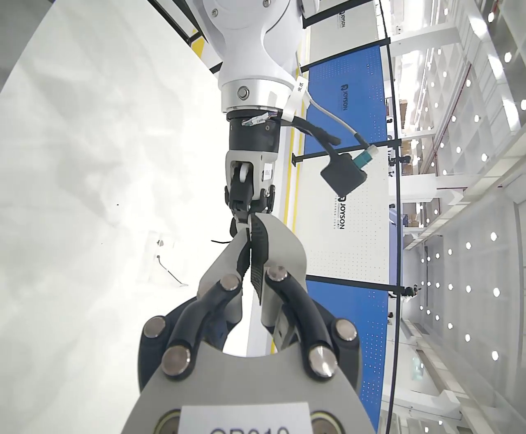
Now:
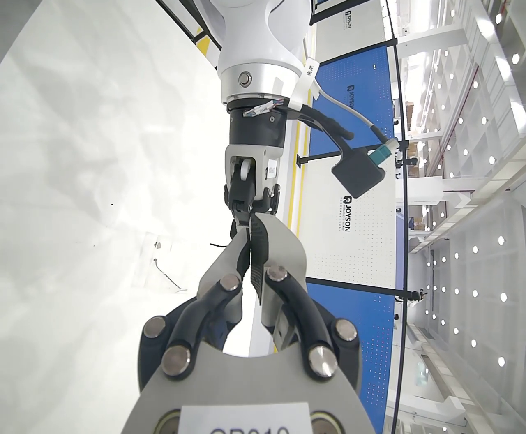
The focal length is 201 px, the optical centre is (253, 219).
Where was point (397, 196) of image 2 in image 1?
[391, 194]
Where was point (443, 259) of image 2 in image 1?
[436, 255]
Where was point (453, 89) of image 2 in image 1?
[446, 87]
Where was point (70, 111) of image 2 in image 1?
[76, 116]
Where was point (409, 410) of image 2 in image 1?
[405, 404]
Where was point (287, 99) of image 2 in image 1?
[281, 111]
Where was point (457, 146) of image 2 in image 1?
[450, 144]
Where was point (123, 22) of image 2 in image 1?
[124, 30]
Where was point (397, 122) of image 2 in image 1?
[391, 120]
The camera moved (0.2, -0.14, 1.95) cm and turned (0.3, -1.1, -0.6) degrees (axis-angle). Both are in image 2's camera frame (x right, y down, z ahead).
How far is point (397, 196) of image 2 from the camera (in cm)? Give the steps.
Same point in image 1: (391, 194)
Lens distortion: too large to triangulate
Estimated depth ≈ 175.3 cm
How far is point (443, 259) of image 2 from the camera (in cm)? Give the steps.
Same point in image 1: (436, 255)
Lens distortion: too large to triangulate
Estimated depth ≈ 563.6 cm
